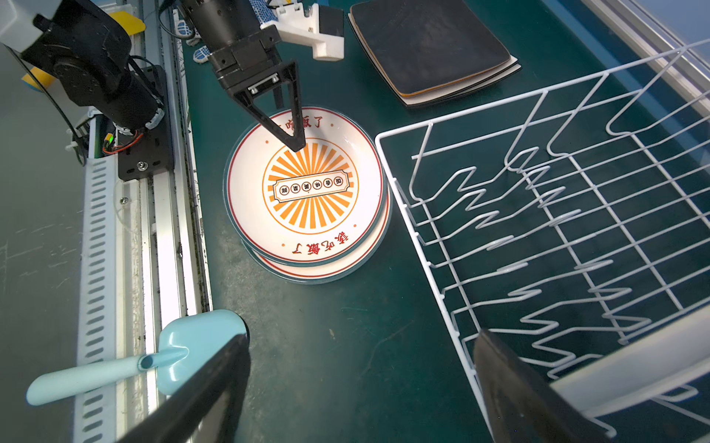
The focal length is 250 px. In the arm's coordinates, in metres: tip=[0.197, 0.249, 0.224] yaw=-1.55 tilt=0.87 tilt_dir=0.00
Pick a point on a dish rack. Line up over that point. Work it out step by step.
Dish rack: at (570, 222)
Going straight down, the gripper lands at: (349, 325)
Gap right in the image ≈ 0.291 m
Gap up in the image ≈ 0.115 m
Image right, in the arm's axes = (cos(yaw), sin(yaw)) = (cos(-1.55), sin(-1.55)) = (0.021, -1.000)
Image up, in the arm's axes = (-sin(yaw), cos(yaw)) = (1.000, 0.021)
Move = gap right · image right + gap up · image up = 0.291 · (0.021, -1.000) + 0.115 · (1.000, 0.021) = (0.121, -0.289) m
Goal = tip + move = (0.197, 0.249) + (0.121, -0.289) = (0.318, -0.040) m
Distance to move = √(0.121² + (-0.289)²) = 0.313 m
Lined up before moving (within 0.02 m)? 0.313 ≥ 0.02, so no
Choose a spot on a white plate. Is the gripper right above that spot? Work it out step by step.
White plate: at (304, 200)
Going straight down, the gripper lands at: (349, 325)
Gap right in the image ≈ -0.058 m
Gap up in the image ≈ 0.137 m
Image right, in the arm's axes = (cos(yaw), sin(yaw)) = (cos(-1.55), sin(-1.55)) = (0.021, -1.000)
Image up, in the arm's axes = (-sin(yaw), cos(yaw)) = (1.000, 0.021)
Move = gap right · image right + gap up · image up = -0.058 · (0.021, -1.000) + 0.137 · (1.000, 0.021) = (0.136, 0.061) m
Goal = tip + move = (0.197, 0.249) + (0.136, 0.061) = (0.333, 0.310) m
Distance to move = √(0.136² + 0.061²) = 0.149 m
Lined up (within 0.02 m)? 0.149 ≥ 0.02, so no
